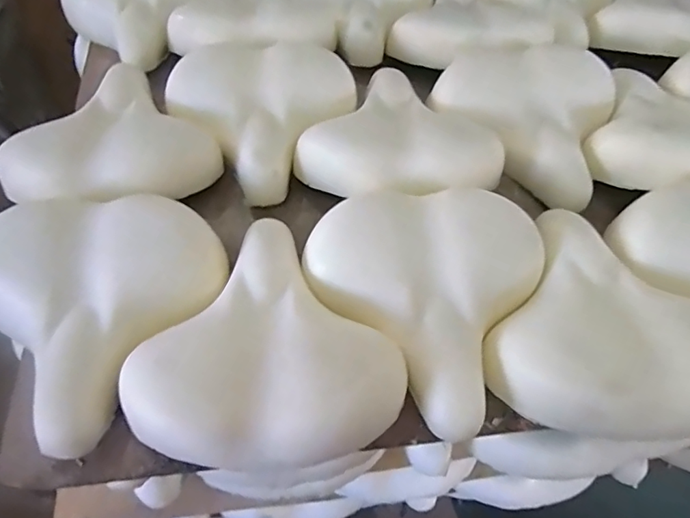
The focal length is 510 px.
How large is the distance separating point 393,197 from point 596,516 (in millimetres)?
993

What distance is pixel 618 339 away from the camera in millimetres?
466

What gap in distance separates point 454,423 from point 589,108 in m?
0.477

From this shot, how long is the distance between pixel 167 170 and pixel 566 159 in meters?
0.471

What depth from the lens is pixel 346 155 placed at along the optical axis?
1.905ft

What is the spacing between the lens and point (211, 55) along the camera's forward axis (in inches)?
25.69

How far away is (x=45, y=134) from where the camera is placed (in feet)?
1.880

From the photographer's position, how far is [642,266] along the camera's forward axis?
1.785 feet

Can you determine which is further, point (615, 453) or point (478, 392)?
point (615, 453)

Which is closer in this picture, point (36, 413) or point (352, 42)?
point (36, 413)

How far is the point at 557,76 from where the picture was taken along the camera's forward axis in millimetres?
688

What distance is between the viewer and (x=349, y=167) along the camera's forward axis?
57.9 cm

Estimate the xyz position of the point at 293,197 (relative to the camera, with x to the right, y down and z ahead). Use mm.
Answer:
(-65, -76, 620)

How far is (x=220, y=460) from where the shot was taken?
40.4 centimetres

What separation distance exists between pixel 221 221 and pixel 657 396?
0.465m

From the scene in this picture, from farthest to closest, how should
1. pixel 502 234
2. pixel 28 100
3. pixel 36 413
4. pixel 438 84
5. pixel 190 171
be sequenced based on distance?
pixel 28 100 → pixel 438 84 → pixel 190 171 → pixel 502 234 → pixel 36 413

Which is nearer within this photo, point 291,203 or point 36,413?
point 36,413

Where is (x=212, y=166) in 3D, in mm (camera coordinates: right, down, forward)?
(-161, -113, 604)

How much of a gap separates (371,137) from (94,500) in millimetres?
551

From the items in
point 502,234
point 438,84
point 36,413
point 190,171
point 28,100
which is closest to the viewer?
point 36,413

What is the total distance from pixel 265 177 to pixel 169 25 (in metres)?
0.331

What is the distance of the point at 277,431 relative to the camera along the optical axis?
0.406 meters

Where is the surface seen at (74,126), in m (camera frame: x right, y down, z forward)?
(-0.318, -0.157, 0.575)
